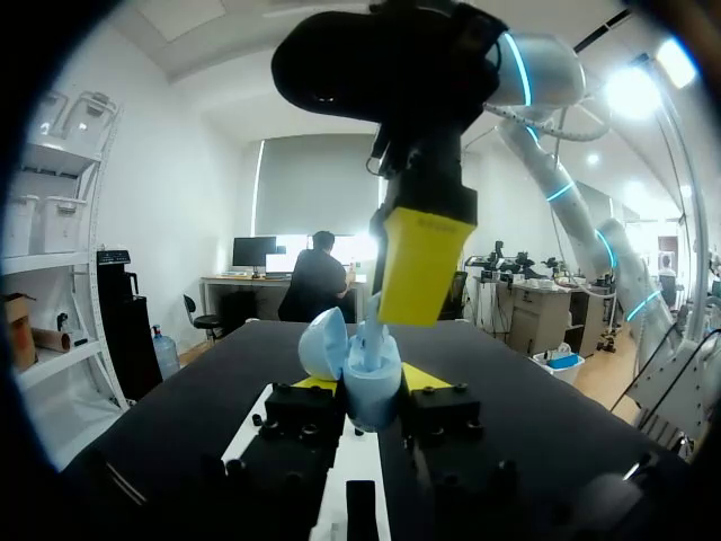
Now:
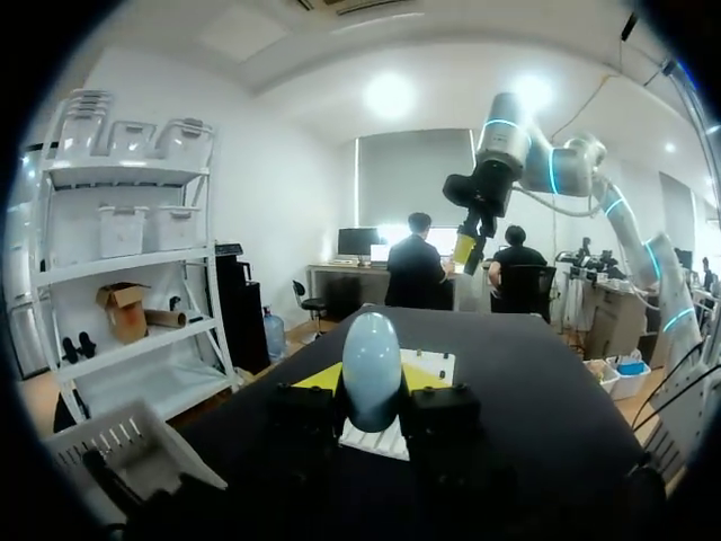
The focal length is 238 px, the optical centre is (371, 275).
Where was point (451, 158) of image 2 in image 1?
[354, 166]
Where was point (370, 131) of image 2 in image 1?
[276, 133]
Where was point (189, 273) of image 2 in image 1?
[77, 284]
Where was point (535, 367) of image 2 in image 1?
[494, 392]
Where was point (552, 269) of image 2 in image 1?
[464, 274]
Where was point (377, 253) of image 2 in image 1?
[273, 263]
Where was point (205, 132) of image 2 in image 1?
[108, 111]
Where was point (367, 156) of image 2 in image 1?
[271, 160]
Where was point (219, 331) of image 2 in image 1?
[105, 356]
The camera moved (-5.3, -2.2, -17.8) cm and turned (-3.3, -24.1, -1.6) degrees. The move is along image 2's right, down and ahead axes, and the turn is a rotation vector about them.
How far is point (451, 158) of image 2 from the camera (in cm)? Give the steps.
Match in image 1: (354, 166)
Lens distortion: too large to triangulate
Estimated depth ≈ 259.6 cm
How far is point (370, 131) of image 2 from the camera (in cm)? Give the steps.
Match in image 1: (276, 133)
Lens distortion: too large to triangulate
Estimated depth ≈ 274.4 cm
